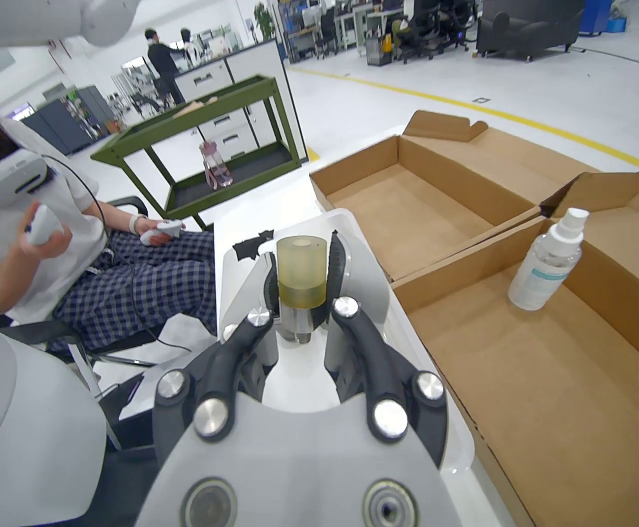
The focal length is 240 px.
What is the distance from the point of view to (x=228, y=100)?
880mm

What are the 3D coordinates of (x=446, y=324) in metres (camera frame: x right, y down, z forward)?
(0.170, 0.086, 0.285)

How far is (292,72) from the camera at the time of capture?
16.428 feet

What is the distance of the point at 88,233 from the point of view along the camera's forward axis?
599 millimetres

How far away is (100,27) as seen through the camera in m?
0.372

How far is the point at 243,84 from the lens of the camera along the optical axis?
1140mm

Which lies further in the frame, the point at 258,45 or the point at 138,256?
the point at 258,45

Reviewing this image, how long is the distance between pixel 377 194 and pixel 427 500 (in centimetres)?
49.0

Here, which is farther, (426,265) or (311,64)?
(311,64)

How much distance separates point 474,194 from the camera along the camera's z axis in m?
0.365

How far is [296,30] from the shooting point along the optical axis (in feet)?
16.088

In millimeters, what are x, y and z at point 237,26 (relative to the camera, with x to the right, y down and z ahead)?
(-1537, -5063, 5045)

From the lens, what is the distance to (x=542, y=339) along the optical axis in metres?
0.239

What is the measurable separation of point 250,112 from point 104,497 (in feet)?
7.065

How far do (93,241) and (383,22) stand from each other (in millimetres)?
4984

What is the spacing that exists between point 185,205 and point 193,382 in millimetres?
1142

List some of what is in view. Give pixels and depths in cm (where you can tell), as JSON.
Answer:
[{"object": "cardboard box", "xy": [524, 375], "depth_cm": 22.5}, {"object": "spray bottle", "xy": [546, 260], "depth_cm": 20.4}, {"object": "yellowish cylinder", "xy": [300, 265], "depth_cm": 10.5}, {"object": "clear tray", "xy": [458, 450]}]

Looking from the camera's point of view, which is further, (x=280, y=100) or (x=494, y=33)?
(x=494, y=33)
